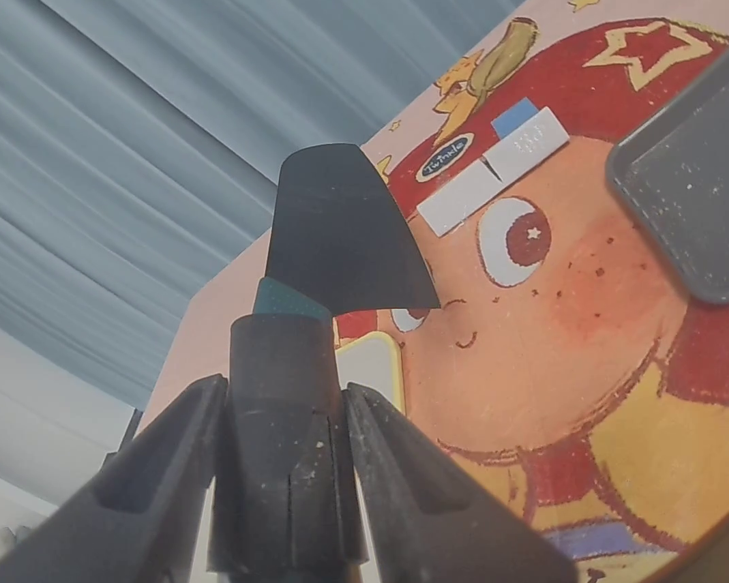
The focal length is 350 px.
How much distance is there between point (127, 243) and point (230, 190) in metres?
0.63

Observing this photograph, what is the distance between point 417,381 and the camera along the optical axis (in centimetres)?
22.7

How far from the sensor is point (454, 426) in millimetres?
194

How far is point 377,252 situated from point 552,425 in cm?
11.5

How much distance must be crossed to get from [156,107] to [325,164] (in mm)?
999

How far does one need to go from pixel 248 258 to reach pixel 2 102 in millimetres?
1261

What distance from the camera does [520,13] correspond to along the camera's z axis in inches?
12.69

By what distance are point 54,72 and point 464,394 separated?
52.47 inches

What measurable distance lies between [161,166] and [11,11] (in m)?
0.75

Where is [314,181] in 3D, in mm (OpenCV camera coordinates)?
(-22, -50, 156)

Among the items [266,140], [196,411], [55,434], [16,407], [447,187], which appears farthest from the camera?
[55,434]

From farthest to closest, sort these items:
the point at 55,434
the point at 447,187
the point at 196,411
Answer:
the point at 55,434 > the point at 447,187 > the point at 196,411

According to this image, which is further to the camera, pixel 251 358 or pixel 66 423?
pixel 66 423

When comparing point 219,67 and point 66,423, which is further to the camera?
point 66,423

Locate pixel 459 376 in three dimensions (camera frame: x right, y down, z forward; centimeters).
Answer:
(5.4, 4.9, 20.7)

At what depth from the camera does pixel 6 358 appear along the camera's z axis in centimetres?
218.9

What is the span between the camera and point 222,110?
85.9cm

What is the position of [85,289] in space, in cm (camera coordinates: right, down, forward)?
(-148.5, 6.3, 156.7)

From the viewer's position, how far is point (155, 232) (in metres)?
1.26

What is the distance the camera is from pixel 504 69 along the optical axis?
304mm

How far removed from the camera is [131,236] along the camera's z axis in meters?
1.28

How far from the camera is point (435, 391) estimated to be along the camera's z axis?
8.41 inches

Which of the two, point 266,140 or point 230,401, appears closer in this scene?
point 230,401
